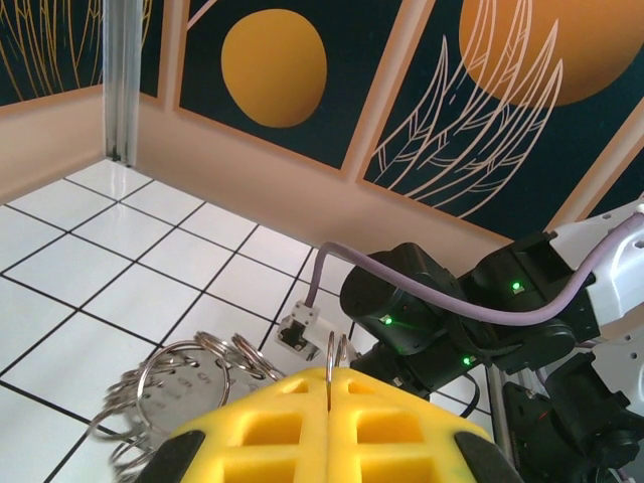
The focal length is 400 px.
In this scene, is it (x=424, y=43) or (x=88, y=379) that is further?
(x=424, y=43)

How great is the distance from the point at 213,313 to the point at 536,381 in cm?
46.5

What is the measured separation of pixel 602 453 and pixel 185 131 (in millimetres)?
739

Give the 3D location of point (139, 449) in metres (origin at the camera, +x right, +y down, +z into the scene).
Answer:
(-0.159, 0.181, 0.348)

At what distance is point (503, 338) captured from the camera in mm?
275

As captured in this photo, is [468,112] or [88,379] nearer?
[88,379]

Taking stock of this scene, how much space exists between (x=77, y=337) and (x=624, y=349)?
54.5cm

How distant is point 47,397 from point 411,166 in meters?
0.565

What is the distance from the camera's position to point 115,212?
588 millimetres

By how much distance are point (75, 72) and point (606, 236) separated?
0.713 m

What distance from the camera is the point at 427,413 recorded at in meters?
0.070

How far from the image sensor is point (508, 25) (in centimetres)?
53.0

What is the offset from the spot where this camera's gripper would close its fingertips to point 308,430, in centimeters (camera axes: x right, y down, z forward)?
(-0.3, -0.4, -2.9)

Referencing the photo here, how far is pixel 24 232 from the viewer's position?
19.82 inches

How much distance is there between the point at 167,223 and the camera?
1.993ft

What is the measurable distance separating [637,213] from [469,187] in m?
0.381

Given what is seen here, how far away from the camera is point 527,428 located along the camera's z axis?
1.577 feet

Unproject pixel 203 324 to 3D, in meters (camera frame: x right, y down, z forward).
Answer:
(-0.139, 0.097, 0.477)

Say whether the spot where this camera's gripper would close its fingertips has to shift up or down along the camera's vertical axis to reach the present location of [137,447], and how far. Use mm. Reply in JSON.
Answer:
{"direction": "down", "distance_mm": 145}

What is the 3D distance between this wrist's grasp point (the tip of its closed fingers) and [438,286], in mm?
187

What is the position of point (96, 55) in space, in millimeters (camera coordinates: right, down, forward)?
(-360, -302, 634)

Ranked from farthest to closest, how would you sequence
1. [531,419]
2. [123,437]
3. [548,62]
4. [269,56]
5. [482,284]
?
[269,56] → [548,62] → [531,419] → [123,437] → [482,284]

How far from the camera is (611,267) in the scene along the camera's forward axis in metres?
0.258

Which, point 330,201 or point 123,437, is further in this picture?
point 330,201

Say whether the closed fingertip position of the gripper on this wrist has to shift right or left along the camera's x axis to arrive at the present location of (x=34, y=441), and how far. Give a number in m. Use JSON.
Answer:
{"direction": "left", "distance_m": 0.239}

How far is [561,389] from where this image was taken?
409 millimetres

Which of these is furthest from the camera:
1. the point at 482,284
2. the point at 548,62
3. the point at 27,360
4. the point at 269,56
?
the point at 269,56
